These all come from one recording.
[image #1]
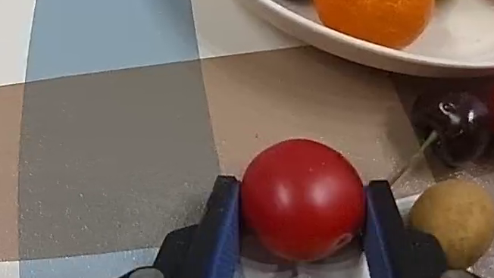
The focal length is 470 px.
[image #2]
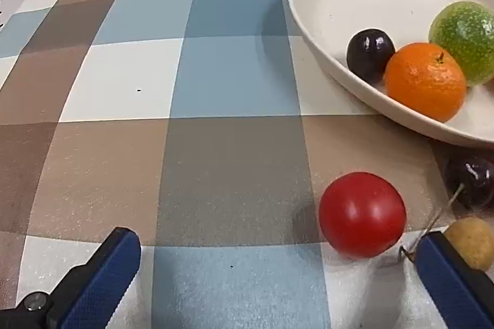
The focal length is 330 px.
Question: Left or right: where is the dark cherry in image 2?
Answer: right

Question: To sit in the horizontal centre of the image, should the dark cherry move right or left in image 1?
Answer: left

